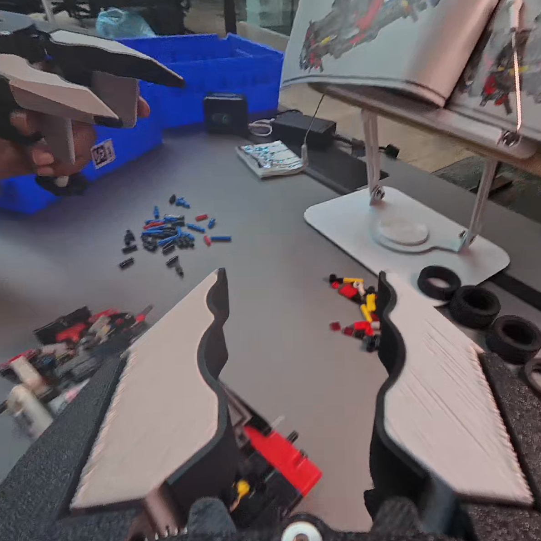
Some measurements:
Give me the range from the camera to the spot at (12, 87). Give it in millimeters. Digits only.
247

Is the camera more than 600 millimetres away from the spot at (2, 411)? (yes/no)
no

Give me the range from the camera to the spot at (108, 493). Give it in millimeters. Digits only.
61

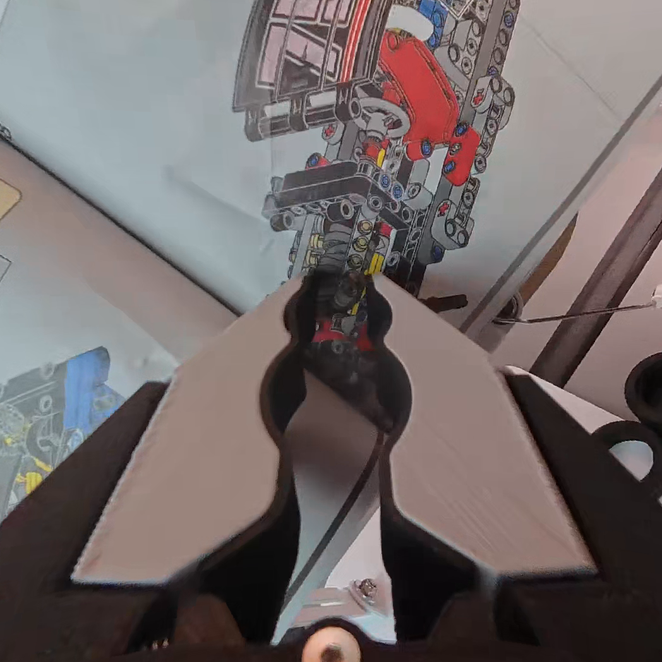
Give me the range from the camera to the spot at (324, 266). Give it in millimeters. Digits only.
153

Is the camera more than 350 millimetres away from the spot at (494, 89)? (yes/no)
no

Give me the range from the camera to the spot at (624, 124). Give it in millimeters. Digits only.
139

